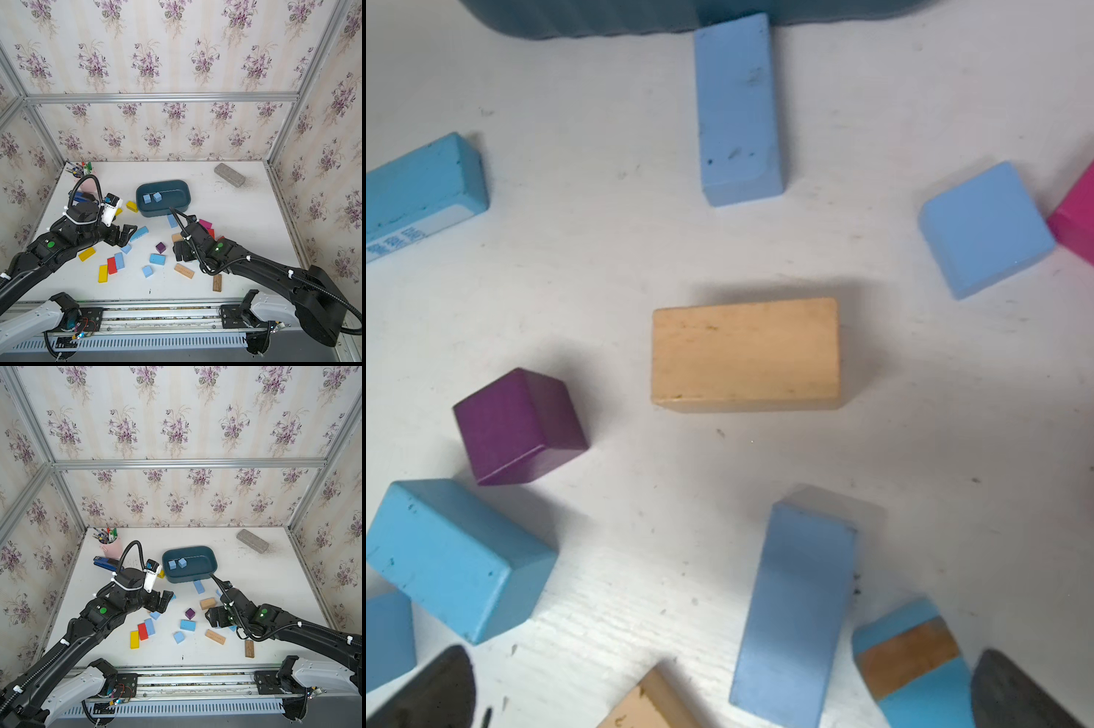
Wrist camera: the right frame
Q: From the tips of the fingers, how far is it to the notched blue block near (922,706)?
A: roughly 3.2 inches
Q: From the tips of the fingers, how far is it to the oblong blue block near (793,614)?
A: roughly 2.6 inches
